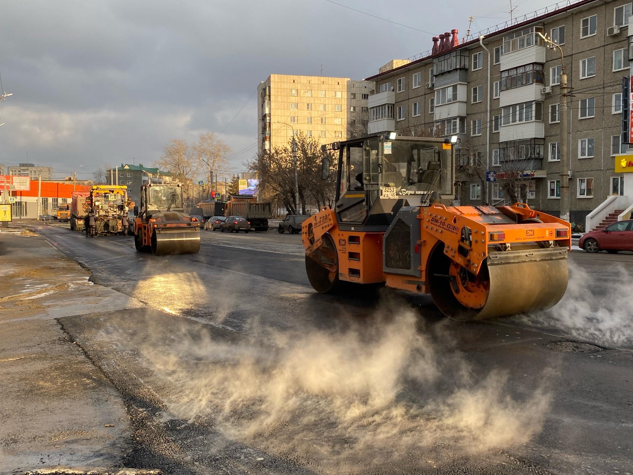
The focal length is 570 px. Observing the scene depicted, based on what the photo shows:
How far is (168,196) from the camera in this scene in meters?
23.3

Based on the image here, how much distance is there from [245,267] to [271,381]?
11.0 meters

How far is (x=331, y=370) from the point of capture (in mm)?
5776

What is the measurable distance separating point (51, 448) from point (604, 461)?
12.3ft

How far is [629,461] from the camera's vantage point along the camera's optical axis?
364 cm

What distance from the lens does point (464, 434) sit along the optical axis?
409cm

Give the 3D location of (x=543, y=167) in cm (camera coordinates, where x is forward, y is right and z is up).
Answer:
(3868, 1558, 483)

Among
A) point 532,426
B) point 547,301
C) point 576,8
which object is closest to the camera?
point 532,426

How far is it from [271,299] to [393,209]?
2903 mm

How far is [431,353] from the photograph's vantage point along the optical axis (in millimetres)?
6392

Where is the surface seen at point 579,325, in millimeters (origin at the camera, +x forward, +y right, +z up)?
(7599, 3542, -1186)

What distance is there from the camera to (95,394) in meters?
5.23

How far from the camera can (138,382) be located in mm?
5541

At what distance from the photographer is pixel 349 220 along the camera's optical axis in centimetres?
1010

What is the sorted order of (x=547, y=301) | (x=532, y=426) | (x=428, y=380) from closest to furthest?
(x=532, y=426), (x=428, y=380), (x=547, y=301)

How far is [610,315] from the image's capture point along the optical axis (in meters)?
8.29

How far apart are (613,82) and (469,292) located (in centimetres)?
3177

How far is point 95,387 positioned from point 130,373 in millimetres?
460

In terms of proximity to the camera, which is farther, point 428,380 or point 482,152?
point 482,152

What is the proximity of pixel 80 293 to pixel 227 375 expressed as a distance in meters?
7.22

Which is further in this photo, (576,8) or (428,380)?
(576,8)

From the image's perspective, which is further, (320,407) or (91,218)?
(91,218)

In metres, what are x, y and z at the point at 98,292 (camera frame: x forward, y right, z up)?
(11.92, -4.58, -1.14)
